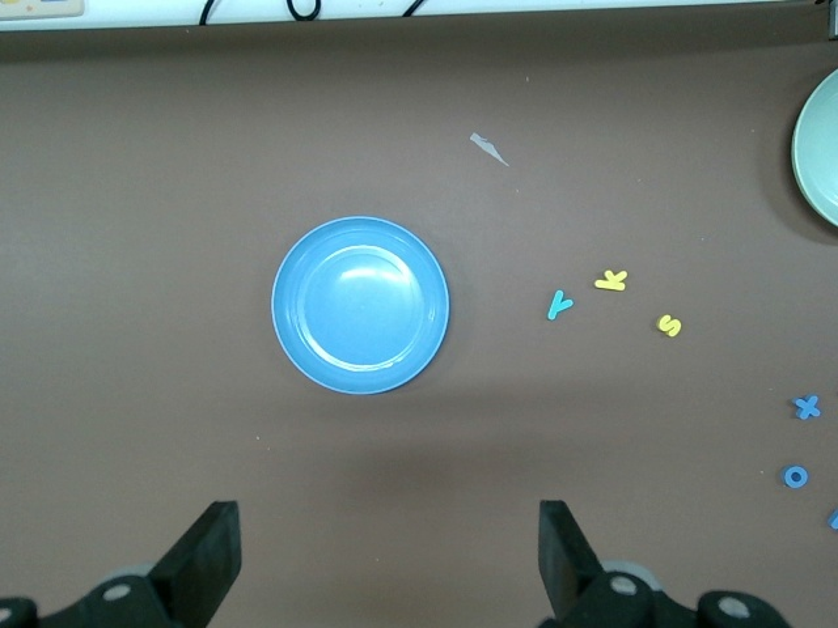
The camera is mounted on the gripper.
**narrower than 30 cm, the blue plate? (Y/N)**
Y

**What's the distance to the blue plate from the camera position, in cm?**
That's 58 cm.

